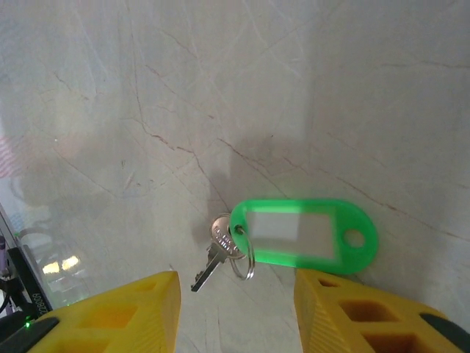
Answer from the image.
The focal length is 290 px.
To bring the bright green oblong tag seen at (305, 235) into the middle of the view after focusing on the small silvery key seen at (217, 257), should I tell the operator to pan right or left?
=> right
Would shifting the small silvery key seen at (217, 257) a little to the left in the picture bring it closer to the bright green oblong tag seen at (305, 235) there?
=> no
